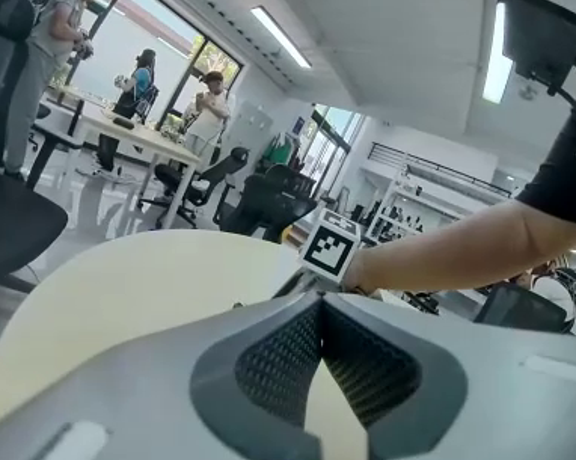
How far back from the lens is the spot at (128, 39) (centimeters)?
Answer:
244.3 centimeters
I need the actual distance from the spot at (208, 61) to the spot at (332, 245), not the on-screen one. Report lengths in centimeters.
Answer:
470.7 centimeters
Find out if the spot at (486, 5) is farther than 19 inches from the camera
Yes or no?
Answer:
yes
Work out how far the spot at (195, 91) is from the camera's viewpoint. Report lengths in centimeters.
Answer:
361.5 centimeters
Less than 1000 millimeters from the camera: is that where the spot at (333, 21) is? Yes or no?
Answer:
no
